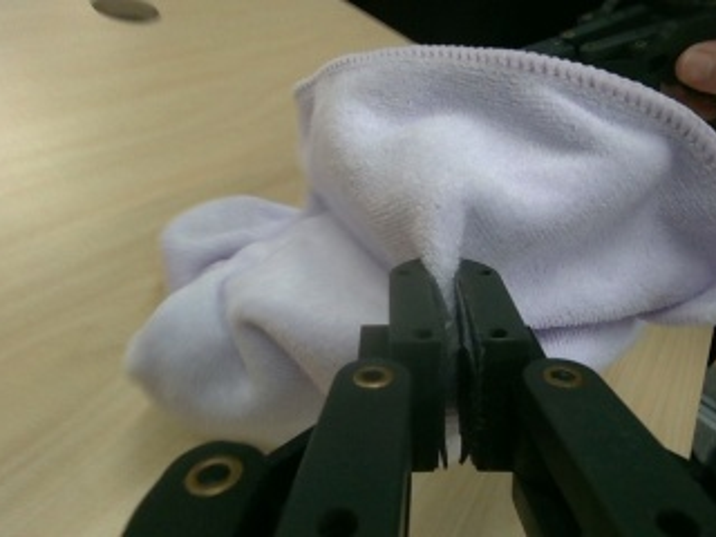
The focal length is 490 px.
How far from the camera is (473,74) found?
0.130 meters

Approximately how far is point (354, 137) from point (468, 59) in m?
0.038

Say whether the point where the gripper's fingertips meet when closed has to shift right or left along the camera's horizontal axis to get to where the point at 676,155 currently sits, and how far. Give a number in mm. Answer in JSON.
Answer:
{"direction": "right", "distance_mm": 62}

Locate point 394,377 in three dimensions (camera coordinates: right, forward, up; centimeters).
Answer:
(0.5, 7.0, -1.6)

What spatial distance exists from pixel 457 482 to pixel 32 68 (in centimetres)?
35.7

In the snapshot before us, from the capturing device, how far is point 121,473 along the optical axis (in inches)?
7.22

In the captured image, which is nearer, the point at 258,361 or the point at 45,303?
the point at 258,361

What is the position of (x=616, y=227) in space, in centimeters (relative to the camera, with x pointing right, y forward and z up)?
(6.9, 12.4, 1.1)

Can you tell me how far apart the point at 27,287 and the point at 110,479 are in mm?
97

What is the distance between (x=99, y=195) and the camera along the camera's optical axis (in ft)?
0.884

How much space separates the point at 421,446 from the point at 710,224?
101 mm

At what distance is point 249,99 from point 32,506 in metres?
0.290

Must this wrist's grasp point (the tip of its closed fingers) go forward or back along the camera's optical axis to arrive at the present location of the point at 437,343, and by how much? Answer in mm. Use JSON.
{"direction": "back", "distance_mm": 35}

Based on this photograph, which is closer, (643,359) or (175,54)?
(643,359)

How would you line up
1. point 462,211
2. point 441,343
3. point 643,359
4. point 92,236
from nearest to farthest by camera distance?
point 441,343 < point 462,211 < point 92,236 < point 643,359

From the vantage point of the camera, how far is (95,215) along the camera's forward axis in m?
0.260

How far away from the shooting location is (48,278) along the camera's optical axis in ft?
0.750

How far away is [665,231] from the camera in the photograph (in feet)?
0.420

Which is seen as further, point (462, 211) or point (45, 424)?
point (45, 424)

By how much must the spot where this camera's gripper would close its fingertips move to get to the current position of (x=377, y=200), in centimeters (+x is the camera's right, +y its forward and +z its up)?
(-1.3, 1.1, 2.5)

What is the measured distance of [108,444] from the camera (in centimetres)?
18.9

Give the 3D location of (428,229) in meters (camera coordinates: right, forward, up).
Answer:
(0.016, 0.111, 0.009)

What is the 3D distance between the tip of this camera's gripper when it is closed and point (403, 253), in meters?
0.016

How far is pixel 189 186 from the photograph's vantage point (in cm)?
29.2

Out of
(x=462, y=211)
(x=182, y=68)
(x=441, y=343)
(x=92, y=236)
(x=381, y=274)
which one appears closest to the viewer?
(x=441, y=343)

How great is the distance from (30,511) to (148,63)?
30.8 centimetres

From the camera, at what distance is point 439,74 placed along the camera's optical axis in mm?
133
